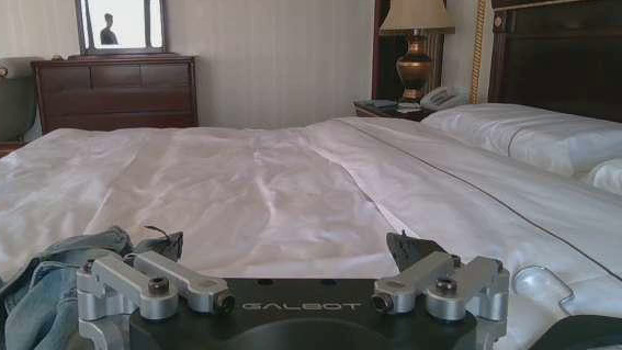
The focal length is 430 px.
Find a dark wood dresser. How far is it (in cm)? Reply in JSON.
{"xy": [87, 92], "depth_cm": 314.0}
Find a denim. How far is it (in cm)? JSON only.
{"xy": [27, 319], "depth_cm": 40.6}
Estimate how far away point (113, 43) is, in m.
3.517
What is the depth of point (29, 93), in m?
3.245
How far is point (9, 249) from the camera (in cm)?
76.1
